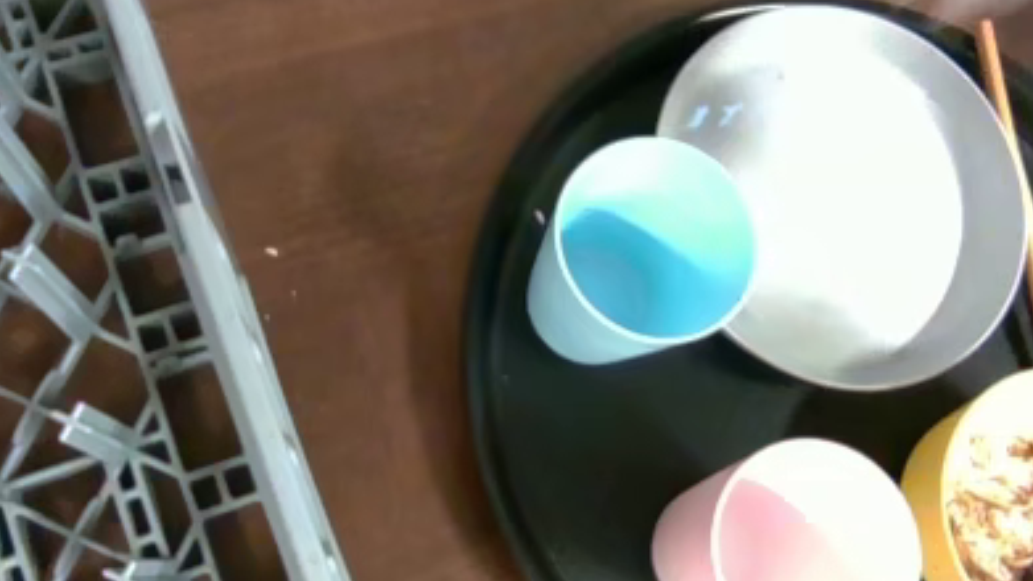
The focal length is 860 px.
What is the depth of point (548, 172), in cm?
39.2
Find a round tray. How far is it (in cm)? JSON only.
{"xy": [601, 437], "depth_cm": 37.9}
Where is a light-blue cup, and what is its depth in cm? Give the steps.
Location: (648, 249)
Edges: (542, 250), (754, 250)
Apparent size = 754 - 542 = 212 px
Physical size ≈ 8.0 cm
Distance = focal length × physical size / apparent size = 860 × 8.0 / 212 = 32.5 cm
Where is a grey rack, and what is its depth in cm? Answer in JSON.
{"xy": [138, 526], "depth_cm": 33.6}
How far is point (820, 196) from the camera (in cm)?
41.3
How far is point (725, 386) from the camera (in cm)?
39.1
